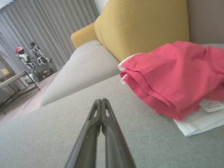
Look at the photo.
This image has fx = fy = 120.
Straight-line distance, the garment located at (184, 74) to pixel (48, 6)?
3.98 m.
Can you tell how far pixel (9, 53) is from the camera?
3.25 m.
For this image, determine the depth of the garment located at (184, 74).
0.18 m.
Checking: how far is pixel (44, 142) from my camera right now?
0.25 m.
Estimate the camera's range to pixel (48, 6).
3.04 m.
Which one is more distant from the lens: pixel (63, 53) or pixel (215, 110)?
Pixel (63, 53).
